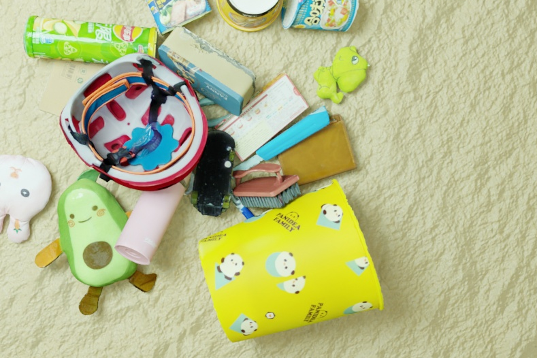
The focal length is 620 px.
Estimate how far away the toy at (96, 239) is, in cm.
109.1
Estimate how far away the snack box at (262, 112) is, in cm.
110.3
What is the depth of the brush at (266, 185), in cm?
107.1
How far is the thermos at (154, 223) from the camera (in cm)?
106.7
